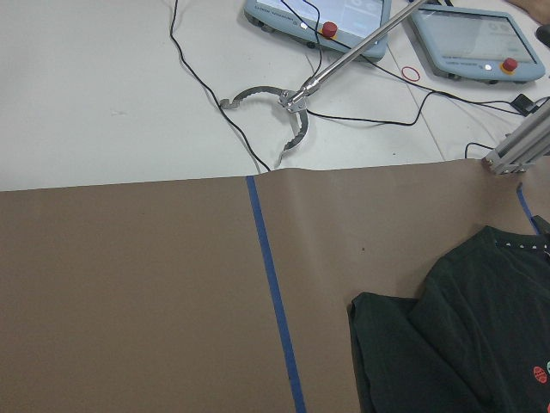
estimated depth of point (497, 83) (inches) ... 35.3
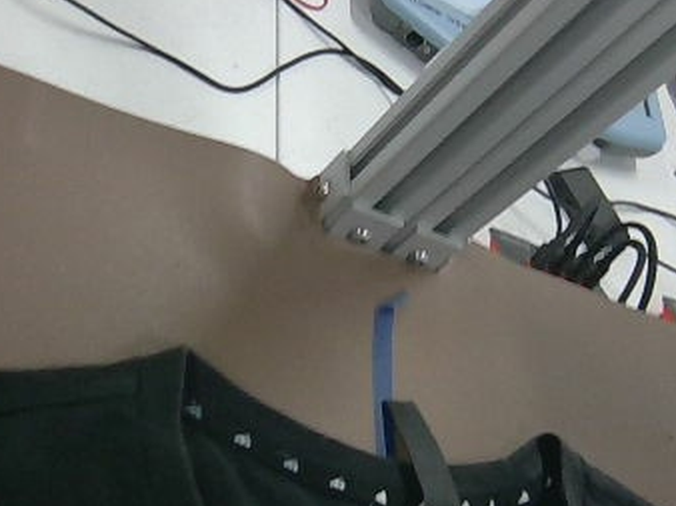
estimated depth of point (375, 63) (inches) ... 27.4
